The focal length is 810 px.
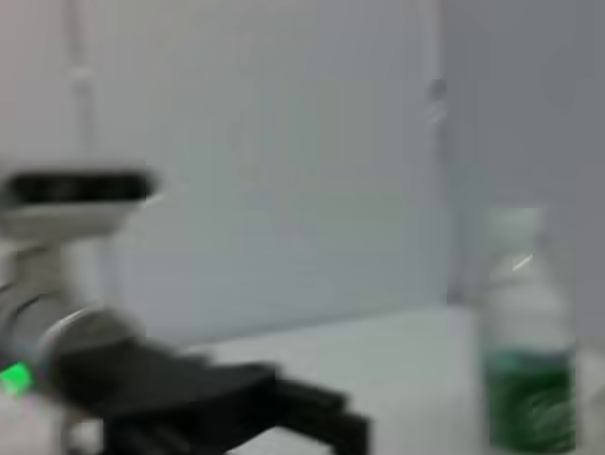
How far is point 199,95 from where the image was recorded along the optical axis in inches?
33.08

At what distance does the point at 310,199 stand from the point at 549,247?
27.1 centimetres

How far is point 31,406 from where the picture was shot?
0.760 metres

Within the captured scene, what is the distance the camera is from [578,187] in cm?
70.4

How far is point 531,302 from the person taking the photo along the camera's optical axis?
0.455m

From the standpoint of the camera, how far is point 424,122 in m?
0.921

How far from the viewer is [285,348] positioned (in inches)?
35.10

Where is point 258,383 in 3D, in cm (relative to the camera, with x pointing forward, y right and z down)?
(39.5, -2.1, 7.6)

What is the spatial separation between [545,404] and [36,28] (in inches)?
22.57

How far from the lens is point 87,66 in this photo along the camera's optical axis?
0.796 m

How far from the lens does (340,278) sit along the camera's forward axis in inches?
36.57

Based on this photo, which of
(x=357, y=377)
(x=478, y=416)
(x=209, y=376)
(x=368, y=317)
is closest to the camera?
(x=209, y=376)

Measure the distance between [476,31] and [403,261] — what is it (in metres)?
0.286

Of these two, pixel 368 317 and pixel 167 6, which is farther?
pixel 368 317

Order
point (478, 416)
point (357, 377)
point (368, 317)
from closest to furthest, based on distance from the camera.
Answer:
point (478, 416)
point (357, 377)
point (368, 317)

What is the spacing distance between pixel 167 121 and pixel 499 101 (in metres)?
0.332

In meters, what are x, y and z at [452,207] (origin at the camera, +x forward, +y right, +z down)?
(0.893, 0.166, -0.022)

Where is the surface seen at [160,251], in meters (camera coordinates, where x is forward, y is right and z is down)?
(0.845, -0.147, 0.025)

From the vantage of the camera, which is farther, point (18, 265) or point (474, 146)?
point (474, 146)

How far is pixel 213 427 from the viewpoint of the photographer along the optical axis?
37.5 cm

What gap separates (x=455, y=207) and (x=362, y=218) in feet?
0.352

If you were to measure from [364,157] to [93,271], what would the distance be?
0.320 meters

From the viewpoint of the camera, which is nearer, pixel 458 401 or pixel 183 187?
pixel 458 401
